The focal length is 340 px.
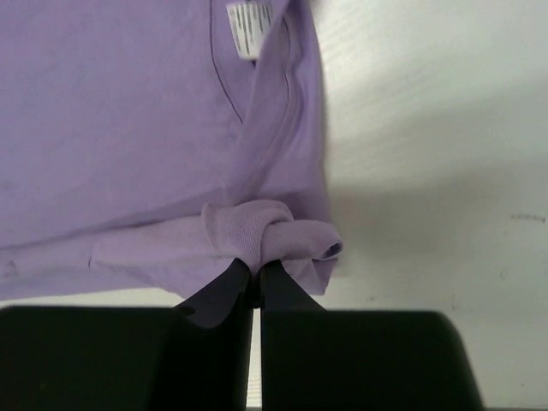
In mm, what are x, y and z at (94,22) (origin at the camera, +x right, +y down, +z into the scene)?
(-110, -115, 202)

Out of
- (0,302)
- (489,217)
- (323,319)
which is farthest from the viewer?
(0,302)

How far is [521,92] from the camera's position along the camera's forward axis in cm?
15.0

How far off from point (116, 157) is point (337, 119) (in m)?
0.16

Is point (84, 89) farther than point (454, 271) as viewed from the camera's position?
Yes

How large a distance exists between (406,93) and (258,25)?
0.08 m

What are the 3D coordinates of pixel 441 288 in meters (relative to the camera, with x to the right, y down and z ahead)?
(0.103, 0.048, 0.204)

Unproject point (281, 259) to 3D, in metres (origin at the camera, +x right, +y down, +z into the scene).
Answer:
(0.003, 0.019, 0.133)

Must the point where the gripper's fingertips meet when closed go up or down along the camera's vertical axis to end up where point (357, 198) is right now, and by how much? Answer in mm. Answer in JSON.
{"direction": "up", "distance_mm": 24}

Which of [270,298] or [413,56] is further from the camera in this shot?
[413,56]

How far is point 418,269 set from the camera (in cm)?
20.4

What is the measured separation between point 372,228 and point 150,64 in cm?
16.7

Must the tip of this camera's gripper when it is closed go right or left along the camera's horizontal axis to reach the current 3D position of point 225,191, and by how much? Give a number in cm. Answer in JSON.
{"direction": "left", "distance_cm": 2.5}

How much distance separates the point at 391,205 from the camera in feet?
0.63

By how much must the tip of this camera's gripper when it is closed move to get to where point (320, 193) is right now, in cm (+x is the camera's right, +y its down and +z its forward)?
(3.4, -2.7, 4.9)

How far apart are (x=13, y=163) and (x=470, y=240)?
0.34 metres

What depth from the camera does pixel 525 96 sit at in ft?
0.49

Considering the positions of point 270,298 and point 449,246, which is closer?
point 270,298

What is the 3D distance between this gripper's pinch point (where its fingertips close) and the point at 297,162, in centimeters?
6.7

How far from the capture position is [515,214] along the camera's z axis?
0.568 ft

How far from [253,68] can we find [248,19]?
0.080 ft

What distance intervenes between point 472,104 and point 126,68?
198 mm

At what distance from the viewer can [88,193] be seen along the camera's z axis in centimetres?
26.0

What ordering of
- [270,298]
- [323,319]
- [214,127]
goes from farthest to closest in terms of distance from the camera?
[214,127] > [270,298] > [323,319]

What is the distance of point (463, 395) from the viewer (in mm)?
29

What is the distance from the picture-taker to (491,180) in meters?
0.17

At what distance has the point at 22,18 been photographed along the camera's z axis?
214 millimetres
